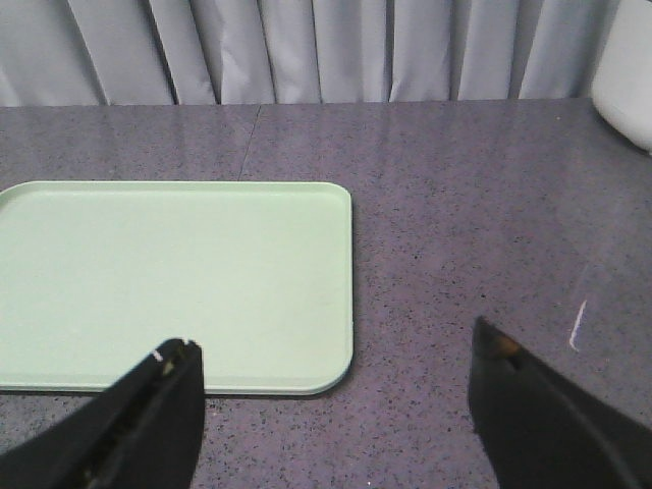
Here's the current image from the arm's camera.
Which way should the end effector shift to line up with the tray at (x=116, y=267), left or right? Reply in plain English.
Relative to the gripper, the tray is on the left.
How much reach is still needed along the approach axis to get level with the tray? Reply in plain English.
Along where the gripper points, the separation between its tips and the tray is 31.5cm.
